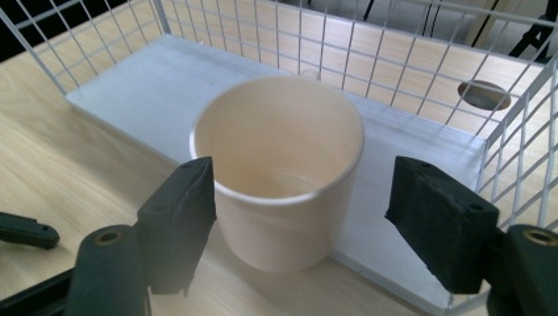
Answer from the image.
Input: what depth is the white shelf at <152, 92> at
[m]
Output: 0.306 metres or so.
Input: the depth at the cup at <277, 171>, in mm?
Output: About 223 millimetres from the camera.
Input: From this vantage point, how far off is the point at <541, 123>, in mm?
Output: 267 millimetres, roughly.
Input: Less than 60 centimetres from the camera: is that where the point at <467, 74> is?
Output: yep
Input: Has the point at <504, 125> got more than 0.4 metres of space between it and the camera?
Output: nope
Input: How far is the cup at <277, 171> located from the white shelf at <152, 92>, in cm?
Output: Straight line: 17.8 centimetres.
